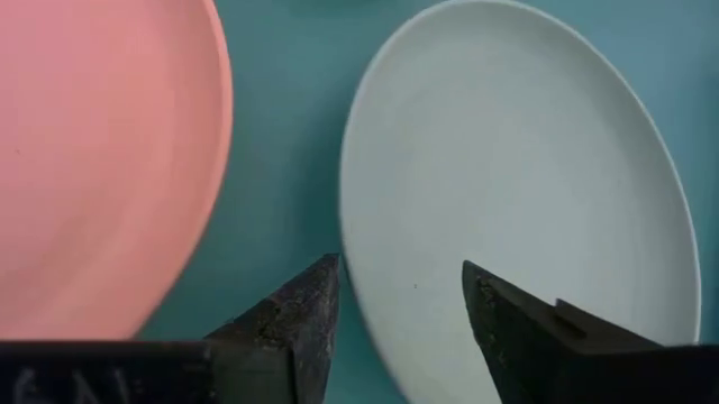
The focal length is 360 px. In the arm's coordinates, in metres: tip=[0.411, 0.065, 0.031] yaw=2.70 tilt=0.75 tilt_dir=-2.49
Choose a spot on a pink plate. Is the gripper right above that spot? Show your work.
Pink plate: at (116, 84)
Going straight down, the gripper lands at: (363, 274)
Error right in the picture ~ -0.086 m
Error up in the picture ~ 0.055 m
Picture right, in the arm's axes = (cos(yaw), sin(yaw)) = (cos(2.70), sin(2.70)) = (-0.904, 0.427)
Picture up, in the arm's axes = (-sin(yaw), cos(yaw)) = (-0.427, -0.904)
Move = error right * picture right + error up * picture up = -0.086 * (-0.904, 0.427) + 0.055 * (-0.427, -0.904) = (0.054, -0.086) m
Target = tip + move = (0.411, 0.065) + (0.054, -0.086) = (0.465, -0.021) m
Length of the move = sqrt(0.054**2 + (-0.086)**2) = 0.102 m
Lined up (within 0.02 m)? 0.102 >= 0.02, so no
